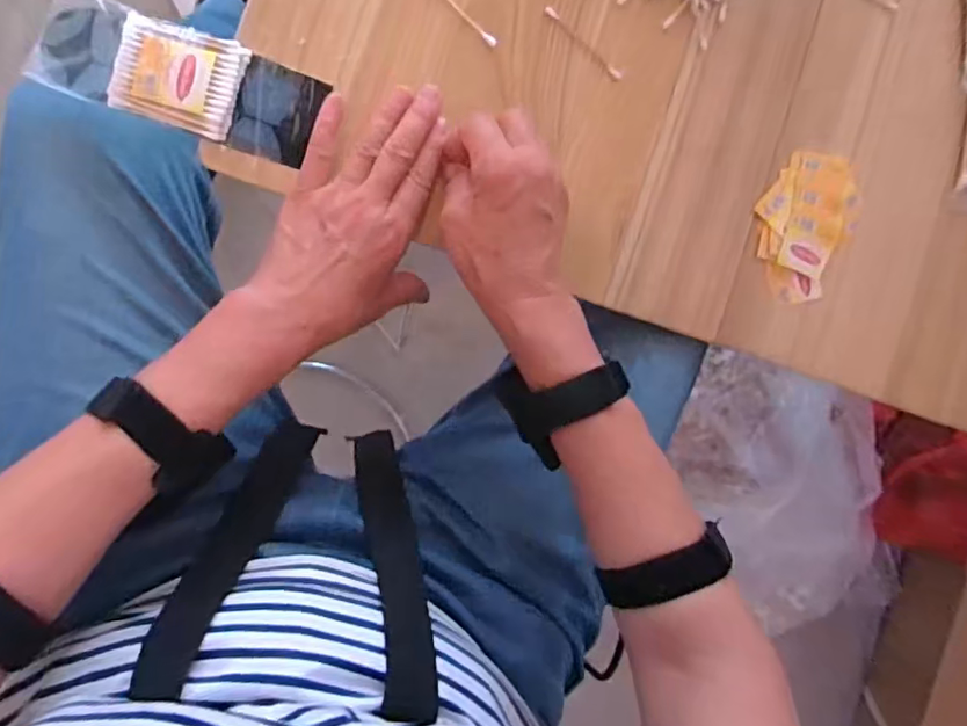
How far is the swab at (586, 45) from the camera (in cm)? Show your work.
Endpoints: (545, 7), (621, 80)
Actual size: about 7.5 cm
Size in pixels = sqrt((621 - 545)^2 + (80 - 7)^2) = 105 px
Focal length: about 660 px
Distance = focal length * actual size / size in pixels = 660 * 7.5 / 105 = 47.1 cm
